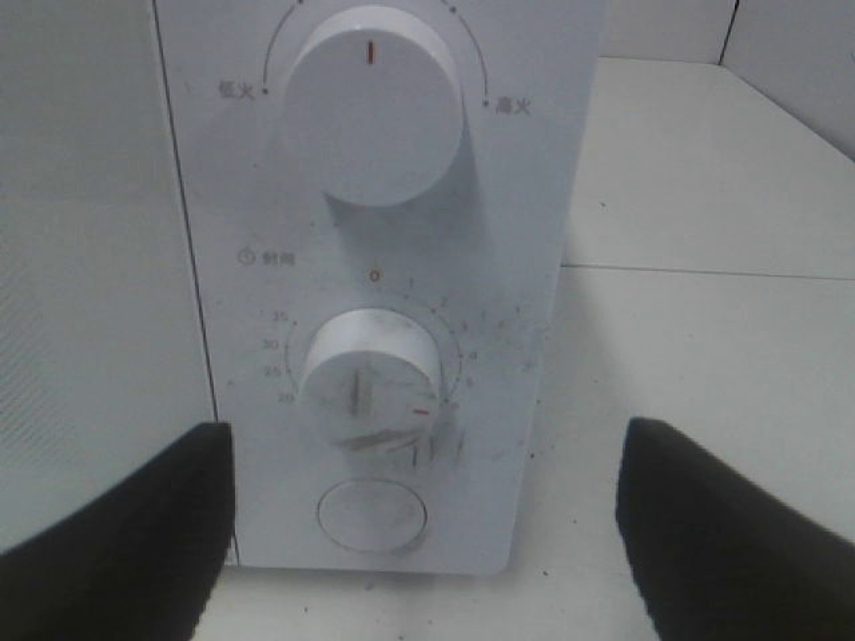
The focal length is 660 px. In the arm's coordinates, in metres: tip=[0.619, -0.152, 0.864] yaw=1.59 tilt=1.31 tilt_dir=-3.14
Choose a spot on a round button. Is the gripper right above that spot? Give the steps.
Round button: pixel (370, 516)
Going straight down, the gripper lands: below the image
Offset right in the image ≈ -0.010 m
Offset up in the image ≈ 0.056 m
Image right, in the arm's axes = (cos(yaw), sin(yaw)) = (cos(1.59), sin(1.59)) = (-0.019, 1.000)
Image up, in the arm's axes = (-sin(yaw), cos(yaw)) = (-1.000, -0.019)
Move = offset right · image right + offset up · image up = -0.010 · (-0.019, 1.000) + 0.056 · (-1.000, -0.019) = (-0.056, -0.011) m
Goal = tip + move = (0.619, -0.152) + (-0.056, -0.011) = (0.563, -0.163) m
Distance to move = √((-0.056)² + (-0.011)²) = 0.057 m
Lined up (within 0.02 m)? 0.057 ≥ 0.02, so no
